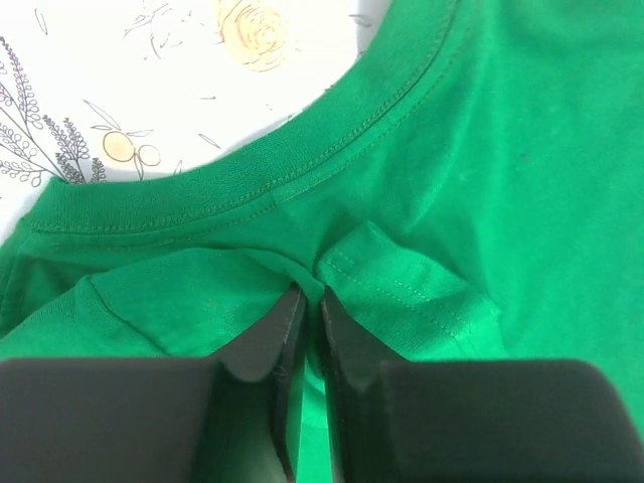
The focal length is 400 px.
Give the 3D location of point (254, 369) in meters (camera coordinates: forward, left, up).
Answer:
(0.071, 0.011, -0.022)

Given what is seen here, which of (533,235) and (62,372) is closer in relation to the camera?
(62,372)

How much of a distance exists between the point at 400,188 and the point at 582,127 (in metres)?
0.084

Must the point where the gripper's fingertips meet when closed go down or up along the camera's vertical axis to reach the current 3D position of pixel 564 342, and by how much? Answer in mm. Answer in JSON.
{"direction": "down", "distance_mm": 41}

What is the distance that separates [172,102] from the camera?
0.140 meters

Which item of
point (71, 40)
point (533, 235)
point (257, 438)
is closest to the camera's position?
point (257, 438)

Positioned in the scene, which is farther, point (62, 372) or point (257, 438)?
point (257, 438)

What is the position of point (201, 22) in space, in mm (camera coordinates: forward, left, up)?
(129, 37, 73)

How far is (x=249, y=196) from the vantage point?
0.153 m

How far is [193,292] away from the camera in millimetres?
153

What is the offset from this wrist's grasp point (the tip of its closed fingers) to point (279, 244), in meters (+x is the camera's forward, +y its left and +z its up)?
(0.011, 0.013, 0.018)

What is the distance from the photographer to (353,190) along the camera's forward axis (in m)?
0.160

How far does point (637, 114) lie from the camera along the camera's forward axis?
6.56 inches

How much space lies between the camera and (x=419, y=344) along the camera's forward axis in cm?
17.1

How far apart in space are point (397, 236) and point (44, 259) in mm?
145

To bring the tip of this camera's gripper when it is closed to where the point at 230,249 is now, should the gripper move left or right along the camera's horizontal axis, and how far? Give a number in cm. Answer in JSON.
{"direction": "left", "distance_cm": 3.2}

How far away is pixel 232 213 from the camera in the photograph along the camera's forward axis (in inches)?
6.09

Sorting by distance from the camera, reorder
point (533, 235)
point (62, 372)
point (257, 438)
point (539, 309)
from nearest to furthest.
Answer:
point (62, 372) → point (257, 438) → point (533, 235) → point (539, 309)

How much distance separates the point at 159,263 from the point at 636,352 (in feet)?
0.961

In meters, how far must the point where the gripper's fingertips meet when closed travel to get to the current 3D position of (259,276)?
0.023

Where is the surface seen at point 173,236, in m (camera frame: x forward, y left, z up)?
(0.157, 0.056, 0.003)

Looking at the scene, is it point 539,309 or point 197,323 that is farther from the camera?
point 539,309

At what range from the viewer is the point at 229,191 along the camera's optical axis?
0.502 feet

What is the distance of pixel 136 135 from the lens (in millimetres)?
143

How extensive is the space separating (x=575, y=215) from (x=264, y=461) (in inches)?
7.51

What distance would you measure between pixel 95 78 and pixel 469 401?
15.0 cm

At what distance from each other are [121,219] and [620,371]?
1.033 feet
